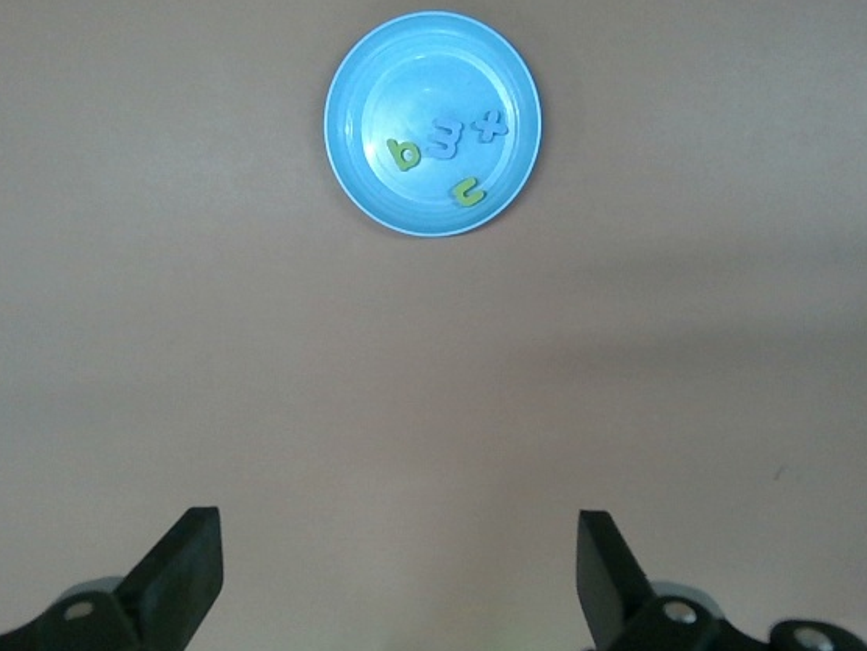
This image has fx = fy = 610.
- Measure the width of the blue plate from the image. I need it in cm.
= 19.8
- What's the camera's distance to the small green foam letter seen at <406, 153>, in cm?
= 57.6
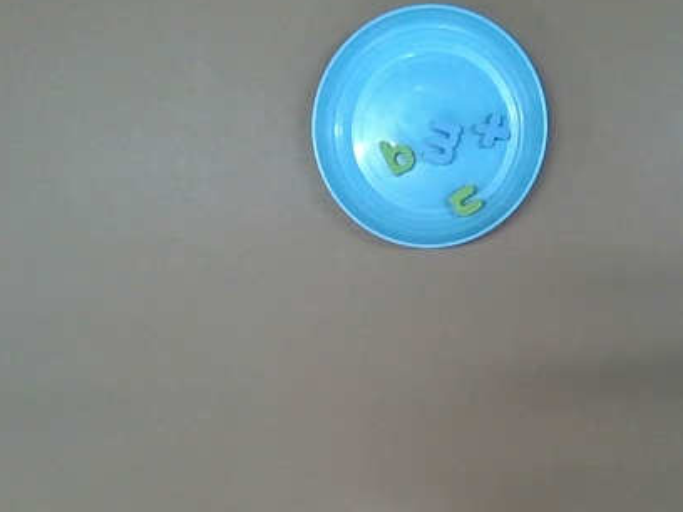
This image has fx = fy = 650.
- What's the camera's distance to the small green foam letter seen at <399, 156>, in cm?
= 57.1
